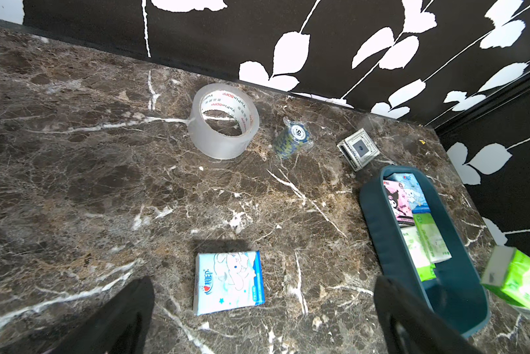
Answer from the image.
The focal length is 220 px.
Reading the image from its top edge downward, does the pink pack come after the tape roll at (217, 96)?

yes

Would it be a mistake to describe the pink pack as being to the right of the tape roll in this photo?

no

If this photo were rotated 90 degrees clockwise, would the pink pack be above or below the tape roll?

below

